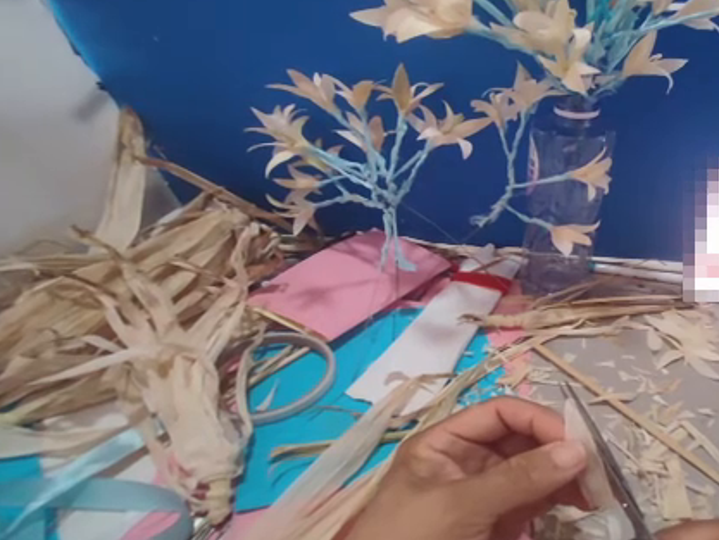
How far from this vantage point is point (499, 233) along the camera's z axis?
1.714 ft

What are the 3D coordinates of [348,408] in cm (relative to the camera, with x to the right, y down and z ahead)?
(-0.5, 12.4, 39.5)

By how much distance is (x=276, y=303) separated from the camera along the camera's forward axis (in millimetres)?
473

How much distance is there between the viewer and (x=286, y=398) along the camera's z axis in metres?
0.414

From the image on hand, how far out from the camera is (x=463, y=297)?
18.13 inches

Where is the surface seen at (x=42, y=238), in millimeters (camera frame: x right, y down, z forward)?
(-216, -32, 496)

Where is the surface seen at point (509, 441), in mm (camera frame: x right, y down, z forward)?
(69, 108, 252)

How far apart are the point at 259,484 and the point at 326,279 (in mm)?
202

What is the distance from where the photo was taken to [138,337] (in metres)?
0.398

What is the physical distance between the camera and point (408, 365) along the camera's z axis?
1.330ft

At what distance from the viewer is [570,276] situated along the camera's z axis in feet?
1.583

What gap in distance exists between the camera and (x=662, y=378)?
0.364 meters

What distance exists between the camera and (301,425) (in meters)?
0.392
